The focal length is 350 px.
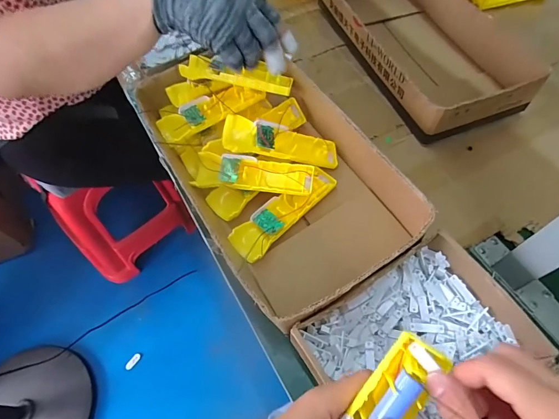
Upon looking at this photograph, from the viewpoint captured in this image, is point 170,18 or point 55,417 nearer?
point 170,18

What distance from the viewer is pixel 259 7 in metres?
0.385

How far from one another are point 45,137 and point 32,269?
73.0cm

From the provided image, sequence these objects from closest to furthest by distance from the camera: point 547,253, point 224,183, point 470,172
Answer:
point 547,253 → point 224,183 → point 470,172

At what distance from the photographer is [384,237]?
49.5 cm

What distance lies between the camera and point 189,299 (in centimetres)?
113.5

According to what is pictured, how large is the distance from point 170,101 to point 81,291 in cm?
91.7

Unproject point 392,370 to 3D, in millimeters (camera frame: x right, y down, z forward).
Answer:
(86, 122, 266)

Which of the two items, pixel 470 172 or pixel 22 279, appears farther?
pixel 22 279

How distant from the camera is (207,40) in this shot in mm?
377

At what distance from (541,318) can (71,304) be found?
1269 mm

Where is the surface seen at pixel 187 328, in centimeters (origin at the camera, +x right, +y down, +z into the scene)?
(-29.2, 38.1, 113.9)

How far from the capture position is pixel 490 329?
15.31 inches

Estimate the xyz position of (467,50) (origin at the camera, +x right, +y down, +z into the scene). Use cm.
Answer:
(33.9, -28.6, 62.7)

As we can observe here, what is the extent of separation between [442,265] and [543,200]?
7.84 inches

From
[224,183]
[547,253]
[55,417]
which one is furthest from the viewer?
[55,417]

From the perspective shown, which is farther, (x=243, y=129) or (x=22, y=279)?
(x=22, y=279)

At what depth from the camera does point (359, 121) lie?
0.582 meters

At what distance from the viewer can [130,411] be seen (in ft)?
3.486

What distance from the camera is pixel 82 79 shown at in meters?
0.425

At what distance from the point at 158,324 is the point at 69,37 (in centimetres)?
91.7

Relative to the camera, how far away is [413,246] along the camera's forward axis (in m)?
0.384

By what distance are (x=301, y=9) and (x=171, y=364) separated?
1.056 m
